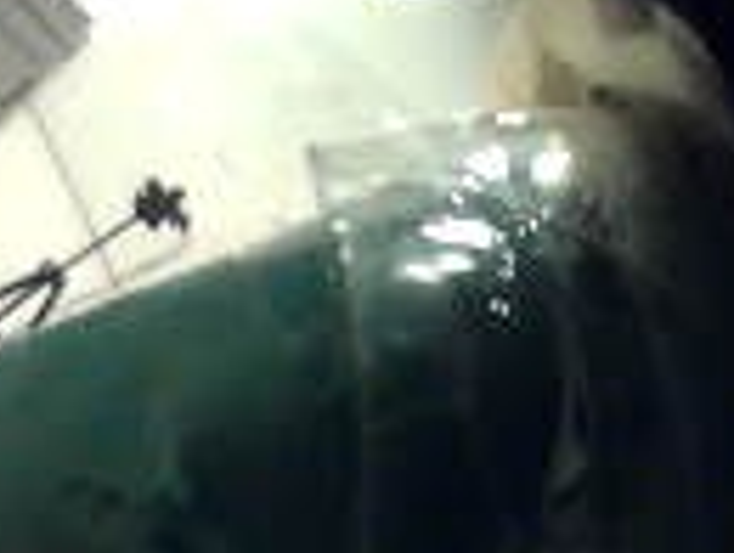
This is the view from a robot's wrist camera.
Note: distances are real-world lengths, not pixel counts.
- Any idea how far the spot at pixel 98,256 is from the spot at pixel 64,76?
- 1.06 metres
- How far back from the lens is the spot at pixel 104,183?
- 1.39 metres
- From the camera, how far is the spot at pixel 98,256?
- 1.25 metres
- How far from the camera would you say the spot at pixel 64,76 is?
- 1.64 metres
- Distance of the spot at pixel 273,205 from the lens?
- 1.35 metres
- need distance the spot at pixel 177,149 to the spot at pixel 104,183
- 0.30 metres
- So how far away from us is the spot at pixel 14,98 in this picture?
- 1.62 metres
- the depth at the spot at pixel 81,115?
- 1.53 metres
